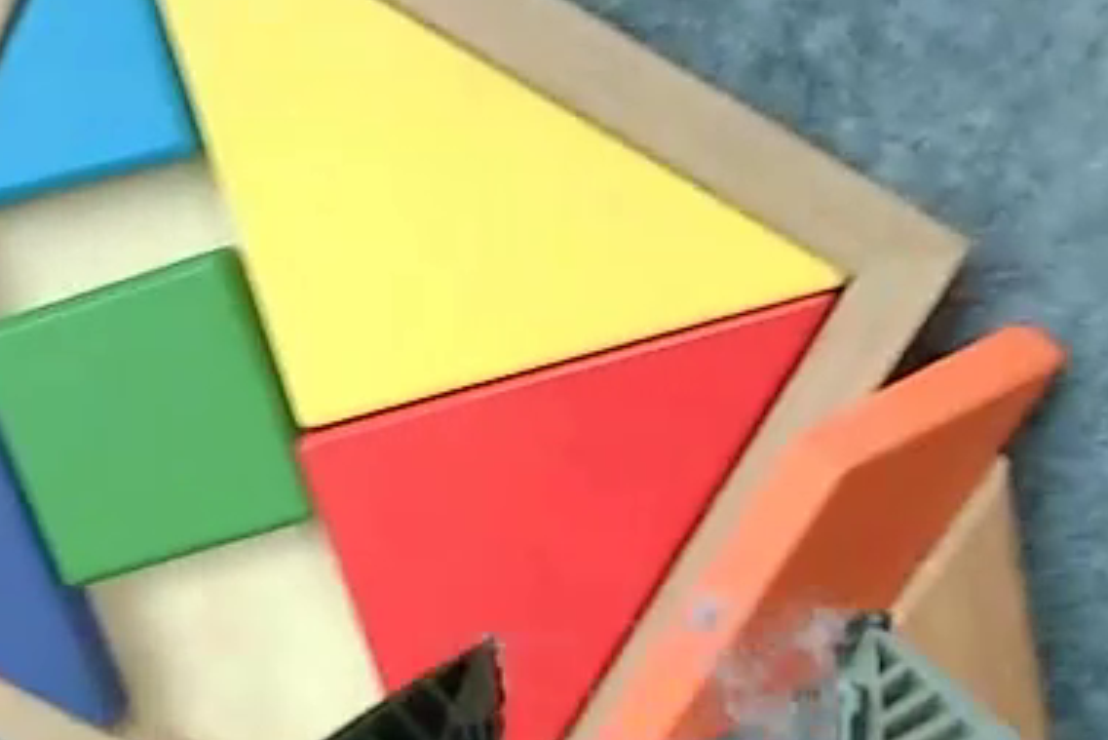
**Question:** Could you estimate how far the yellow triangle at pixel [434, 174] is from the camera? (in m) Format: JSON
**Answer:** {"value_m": 0.154}

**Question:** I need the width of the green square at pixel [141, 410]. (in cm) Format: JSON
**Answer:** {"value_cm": 3.6}

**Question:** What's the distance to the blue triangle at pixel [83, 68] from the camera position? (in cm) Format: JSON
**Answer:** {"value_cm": 15.4}

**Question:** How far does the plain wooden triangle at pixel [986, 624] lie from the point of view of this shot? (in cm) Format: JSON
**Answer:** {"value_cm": 16.6}

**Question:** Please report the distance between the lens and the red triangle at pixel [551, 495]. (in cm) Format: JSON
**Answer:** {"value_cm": 16.5}

